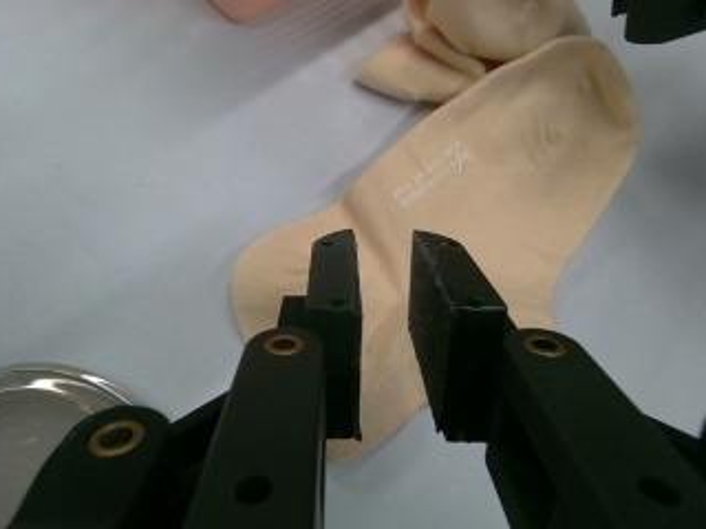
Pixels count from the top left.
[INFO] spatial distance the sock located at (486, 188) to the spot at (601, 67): 7 centimeters
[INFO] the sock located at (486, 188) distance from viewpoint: 19 centimeters
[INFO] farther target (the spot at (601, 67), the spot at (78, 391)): the spot at (601, 67)
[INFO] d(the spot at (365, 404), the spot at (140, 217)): 9 centimeters
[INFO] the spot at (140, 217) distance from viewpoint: 14 centimeters
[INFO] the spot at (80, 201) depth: 14 centimeters
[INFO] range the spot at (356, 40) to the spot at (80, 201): 13 centimeters
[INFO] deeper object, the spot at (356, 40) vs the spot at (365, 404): the spot at (356, 40)
